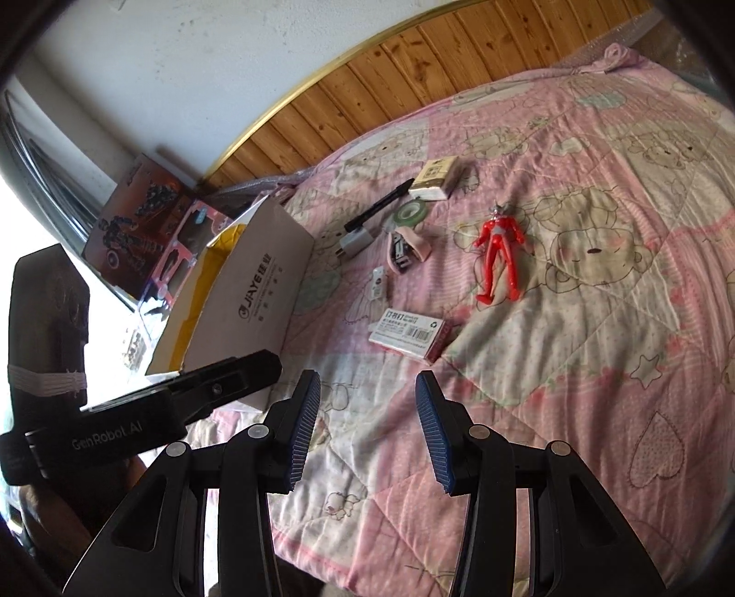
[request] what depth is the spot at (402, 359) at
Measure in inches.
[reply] About 10.0 in
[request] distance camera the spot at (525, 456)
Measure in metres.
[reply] About 0.067 m
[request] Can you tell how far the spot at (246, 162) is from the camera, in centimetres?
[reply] About 75.5 cm
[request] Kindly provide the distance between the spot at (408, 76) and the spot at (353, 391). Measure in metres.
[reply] About 0.645 m
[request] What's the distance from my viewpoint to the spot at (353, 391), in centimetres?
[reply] About 26.4 cm
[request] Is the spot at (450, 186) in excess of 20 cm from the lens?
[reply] Yes
